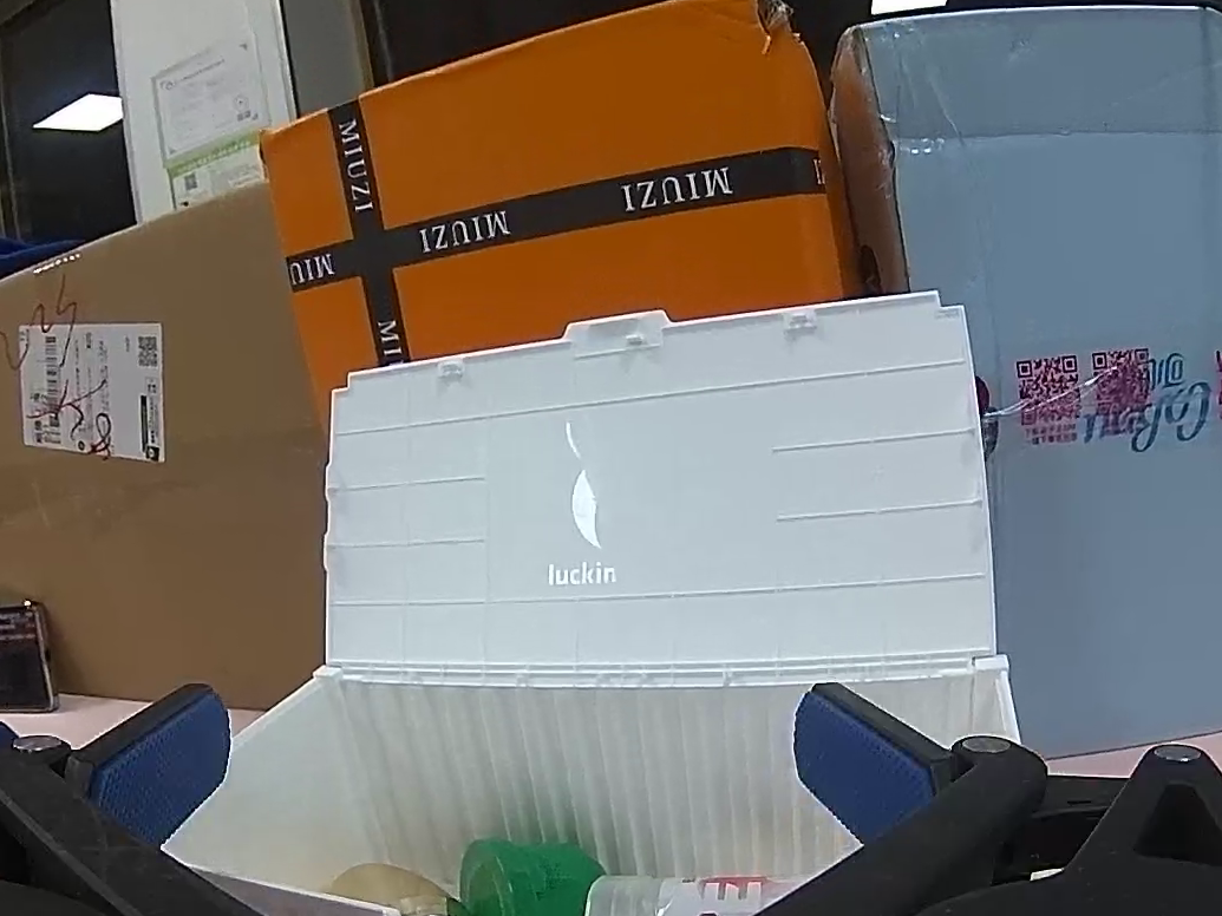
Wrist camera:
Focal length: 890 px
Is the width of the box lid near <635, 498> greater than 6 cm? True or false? True.
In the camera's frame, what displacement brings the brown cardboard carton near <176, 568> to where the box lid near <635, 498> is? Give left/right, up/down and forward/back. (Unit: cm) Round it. Right: 22 cm, up: 4 cm, back: 22 cm.
